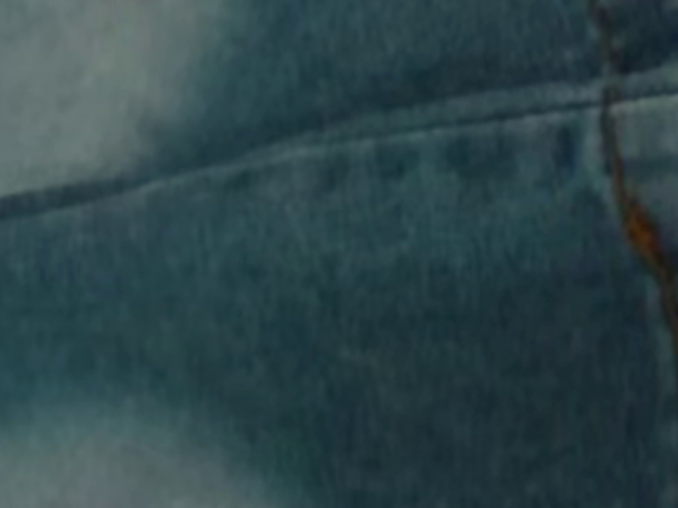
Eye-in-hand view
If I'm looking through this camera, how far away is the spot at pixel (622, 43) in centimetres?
26.8

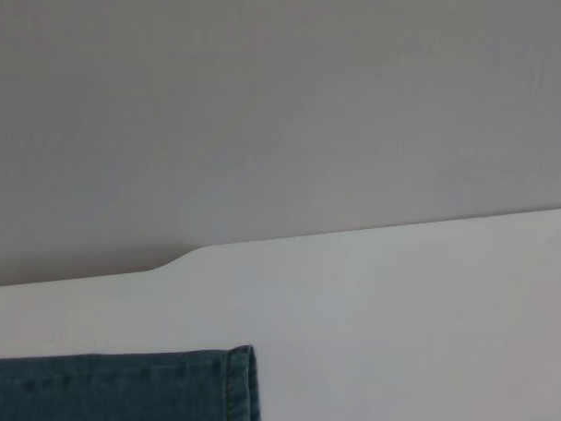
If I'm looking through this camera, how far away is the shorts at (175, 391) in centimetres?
43.0

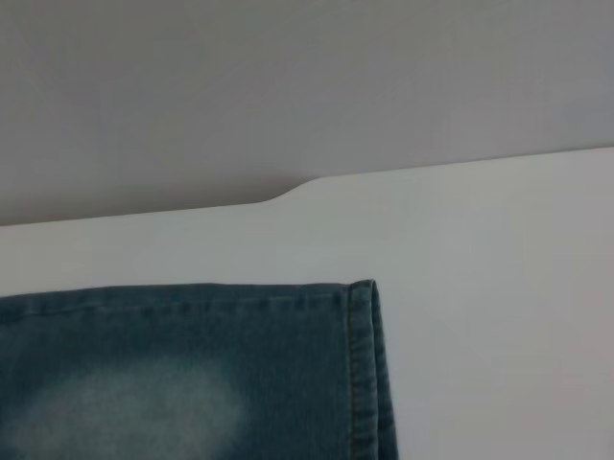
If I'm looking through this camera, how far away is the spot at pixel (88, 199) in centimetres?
56.3

